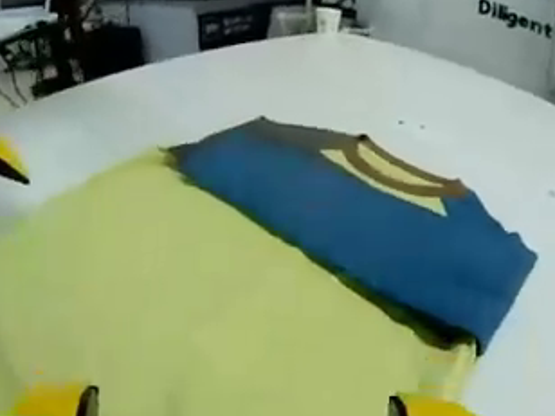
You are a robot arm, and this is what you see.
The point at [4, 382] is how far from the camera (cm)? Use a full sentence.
From the viewpoint of this photo, the point at [4, 382] is 16.4 cm away.

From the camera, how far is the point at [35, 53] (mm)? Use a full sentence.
Along the camera's viewing axis, the point at [35, 53] is 3216 mm out.

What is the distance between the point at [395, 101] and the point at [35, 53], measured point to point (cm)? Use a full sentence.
Measured point to point, the point at [395, 101] and the point at [35, 53] are 407.9 cm apart.

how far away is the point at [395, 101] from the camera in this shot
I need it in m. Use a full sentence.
Seen from the camera, the point at [395, 101] lies at a depth of 0.580 m.

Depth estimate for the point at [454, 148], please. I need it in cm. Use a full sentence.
Seen from the camera, the point at [454, 148] lies at a depth of 45.8 cm.

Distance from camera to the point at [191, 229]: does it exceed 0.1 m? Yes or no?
yes

